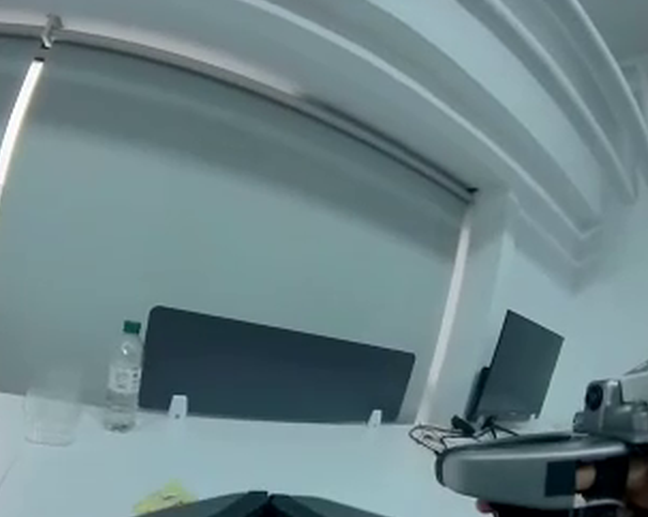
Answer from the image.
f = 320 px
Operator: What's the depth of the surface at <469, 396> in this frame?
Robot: About 126.2 cm
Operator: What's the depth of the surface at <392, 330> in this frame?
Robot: About 130.9 cm
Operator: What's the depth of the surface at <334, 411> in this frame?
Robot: About 83.4 cm
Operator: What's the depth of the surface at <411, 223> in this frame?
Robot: About 137.5 cm
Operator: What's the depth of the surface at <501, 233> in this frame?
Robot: About 139.9 cm
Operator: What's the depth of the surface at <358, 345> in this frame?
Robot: About 87.4 cm
